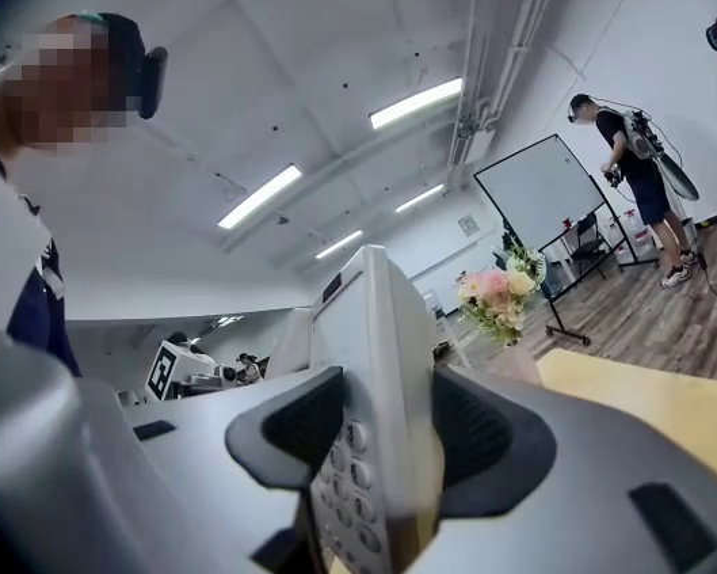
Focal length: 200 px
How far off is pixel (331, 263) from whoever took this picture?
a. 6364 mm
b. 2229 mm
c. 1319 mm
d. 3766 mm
a.
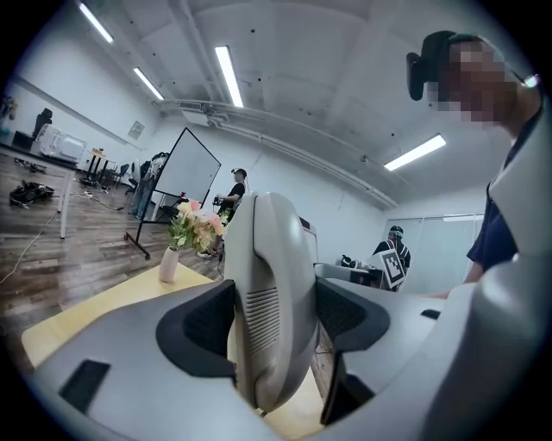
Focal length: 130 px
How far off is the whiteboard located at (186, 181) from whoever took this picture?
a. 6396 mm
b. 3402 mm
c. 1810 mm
c.
